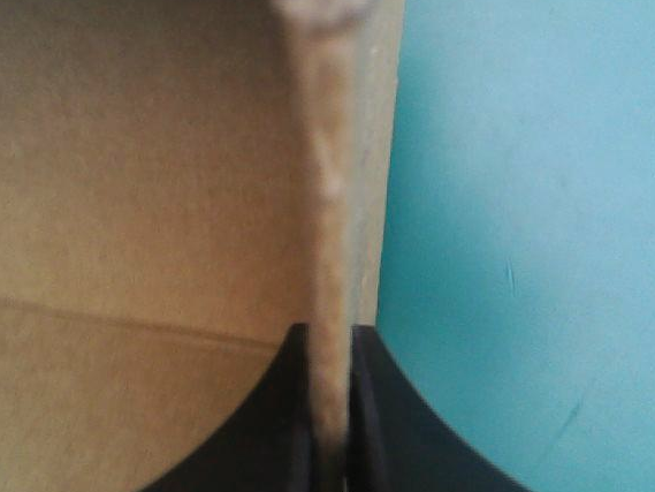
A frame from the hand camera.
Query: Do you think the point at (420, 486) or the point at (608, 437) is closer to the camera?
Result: point at (420, 486)
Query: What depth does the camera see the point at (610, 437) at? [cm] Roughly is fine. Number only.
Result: 21
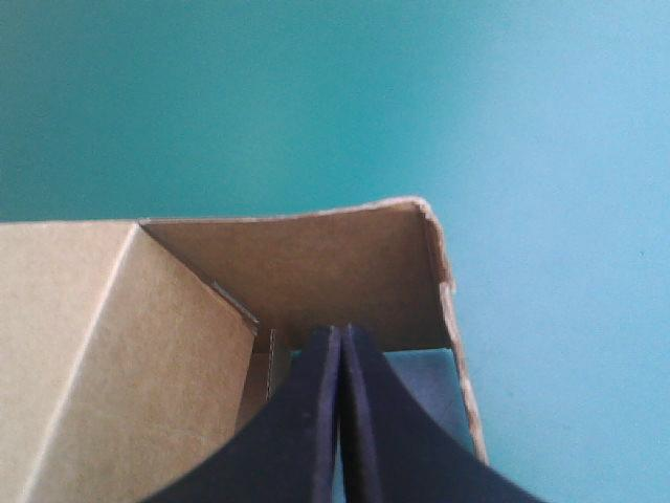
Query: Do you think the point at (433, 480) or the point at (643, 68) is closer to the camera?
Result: point at (433, 480)
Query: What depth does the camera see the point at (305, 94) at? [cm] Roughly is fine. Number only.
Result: 43
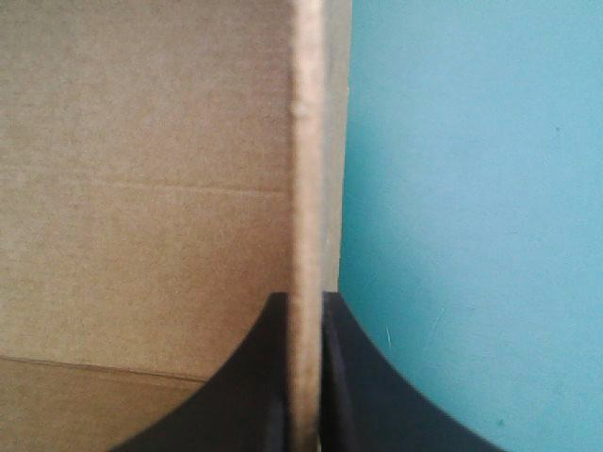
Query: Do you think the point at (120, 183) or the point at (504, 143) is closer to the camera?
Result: point at (120, 183)
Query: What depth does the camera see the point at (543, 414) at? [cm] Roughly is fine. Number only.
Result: 26
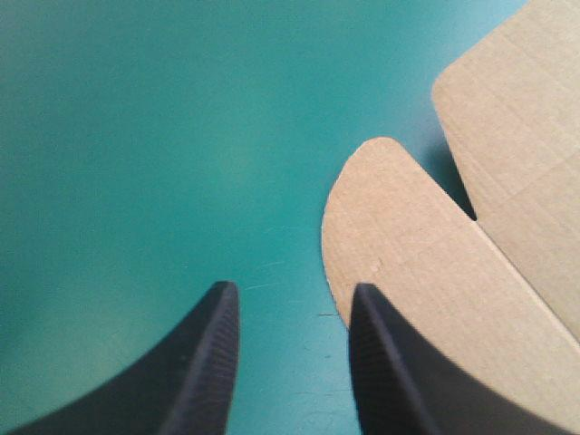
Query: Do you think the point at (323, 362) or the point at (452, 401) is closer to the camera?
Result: point at (452, 401)
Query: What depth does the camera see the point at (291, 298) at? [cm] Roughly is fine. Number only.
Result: 28
